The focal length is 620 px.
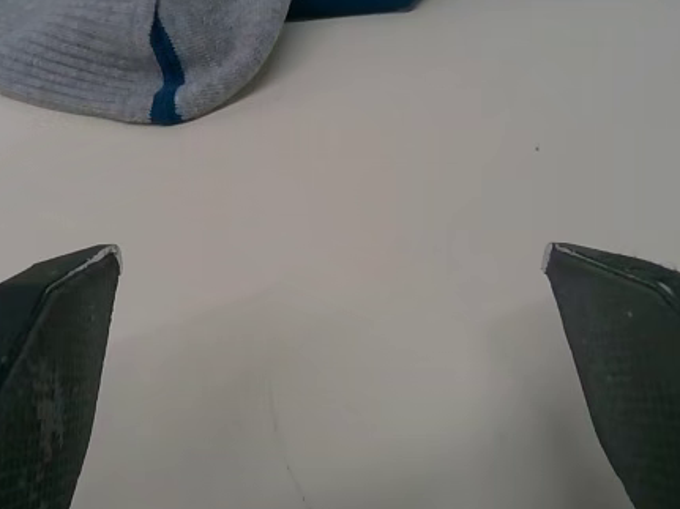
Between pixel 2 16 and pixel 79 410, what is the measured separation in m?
0.185

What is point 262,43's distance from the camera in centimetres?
17.6

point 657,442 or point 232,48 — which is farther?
point 232,48

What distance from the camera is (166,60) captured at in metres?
0.176

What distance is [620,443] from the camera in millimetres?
87

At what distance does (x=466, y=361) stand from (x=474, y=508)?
25mm

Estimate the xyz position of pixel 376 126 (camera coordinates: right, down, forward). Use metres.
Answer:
(0.009, -0.035, 0.172)

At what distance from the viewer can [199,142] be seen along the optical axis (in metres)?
0.171

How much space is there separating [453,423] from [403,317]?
0.023 metres

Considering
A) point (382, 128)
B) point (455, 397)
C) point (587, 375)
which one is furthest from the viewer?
point (382, 128)

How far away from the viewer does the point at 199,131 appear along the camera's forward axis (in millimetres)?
174

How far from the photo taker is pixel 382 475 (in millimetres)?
110

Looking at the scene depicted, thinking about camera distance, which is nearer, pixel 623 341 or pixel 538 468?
pixel 623 341

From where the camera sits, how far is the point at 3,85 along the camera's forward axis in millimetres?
185

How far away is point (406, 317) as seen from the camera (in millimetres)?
127

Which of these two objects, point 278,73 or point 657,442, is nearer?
point 657,442

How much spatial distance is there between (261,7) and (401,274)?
95 mm

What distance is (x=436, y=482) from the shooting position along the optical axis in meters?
0.108

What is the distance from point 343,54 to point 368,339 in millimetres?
107

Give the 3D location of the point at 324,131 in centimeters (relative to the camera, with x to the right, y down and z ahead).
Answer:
(-0.5, -3.4, 17.2)

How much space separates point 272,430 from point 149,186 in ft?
0.257

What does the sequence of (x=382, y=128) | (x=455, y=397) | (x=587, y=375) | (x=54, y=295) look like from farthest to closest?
1. (x=382, y=128)
2. (x=455, y=397)
3. (x=587, y=375)
4. (x=54, y=295)

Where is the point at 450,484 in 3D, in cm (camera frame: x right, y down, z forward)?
(1.8, 3.7, 10.7)
